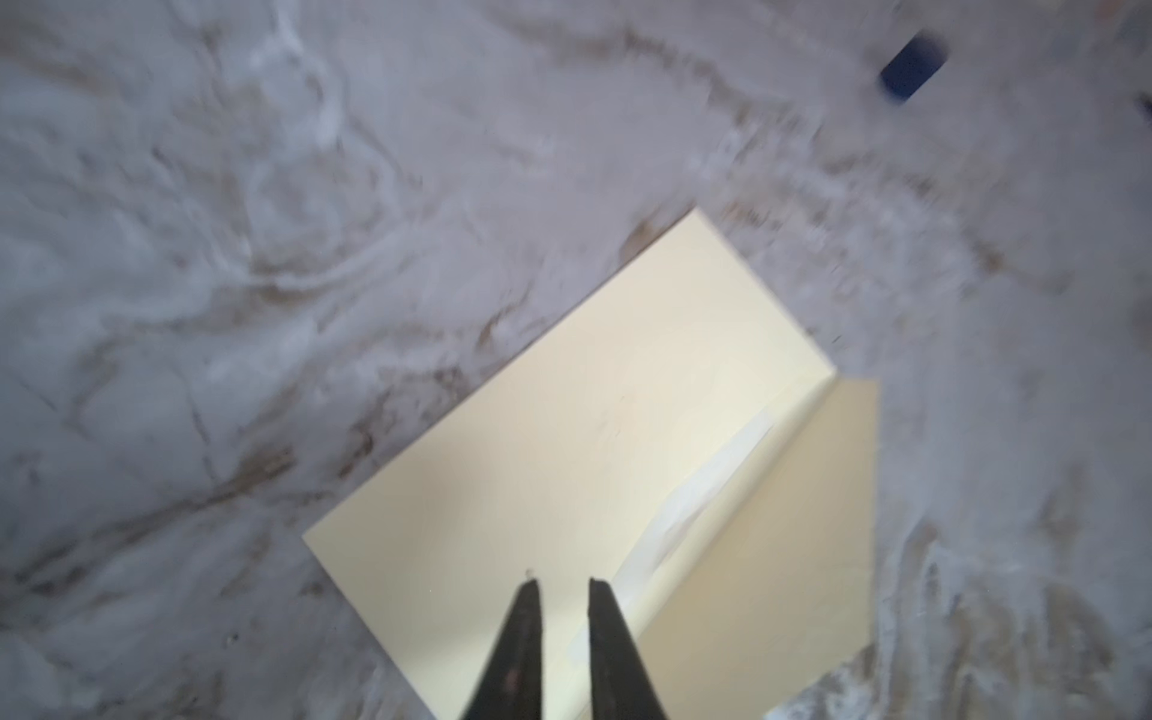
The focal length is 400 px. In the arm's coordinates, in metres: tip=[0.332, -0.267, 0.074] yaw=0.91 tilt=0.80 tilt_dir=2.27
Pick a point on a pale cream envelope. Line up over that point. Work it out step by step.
Pale cream envelope: pixel (561, 435)
Where the gripper would land: (527, 577)
Gap right in the image ~ 0.013 m
Gap up in the image ~ 0.050 m
Image right, in the arm's axes = (cos(yaw), sin(yaw)) = (cos(0.91), sin(0.91)) = (0.614, 0.790)
Image up, in the arm's axes = (-sin(yaw), cos(yaw)) = (-0.790, 0.614)
Move = gap right * image right + gap up * image up = 0.013 * (0.614, 0.790) + 0.050 * (-0.790, 0.614) = (-0.032, 0.041) m
Target = tip + move = (0.332, -0.267) + (-0.032, 0.041) = (0.300, -0.226) m
Distance to move = sqrt((-0.032)**2 + 0.041**2) = 0.052 m
Lined up to begin with (within 0.02 m)? 0.052 >= 0.02, so no
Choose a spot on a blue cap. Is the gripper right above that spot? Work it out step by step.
Blue cap: pixel (913, 66)
Where the gripper would land: (527, 577)
Gap right in the image ~ 0.235 m
Gap up in the image ~ 0.276 m
Image right, in the arm's axes = (cos(yaw), sin(yaw)) = (cos(0.91), sin(0.91)) = (0.614, 0.790)
Image up, in the arm's axes = (-sin(yaw), cos(yaw)) = (-0.790, 0.614)
Move = gap right * image right + gap up * image up = 0.235 * (0.614, 0.790) + 0.276 * (-0.790, 0.614) = (-0.074, 0.355) m
Target = tip + move = (0.332, -0.267) + (-0.074, 0.355) = (0.258, 0.088) m
Distance to move = sqrt((-0.074)**2 + 0.355**2) = 0.363 m
Lined up (within 0.02 m)? 0.363 >= 0.02, so no
